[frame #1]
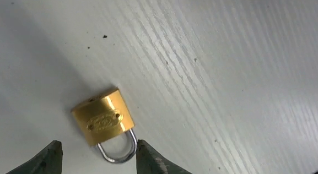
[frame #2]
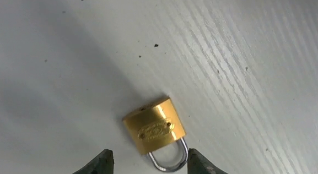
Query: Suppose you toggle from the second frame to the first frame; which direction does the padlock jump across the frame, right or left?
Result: left
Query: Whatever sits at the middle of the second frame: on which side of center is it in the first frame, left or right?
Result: left
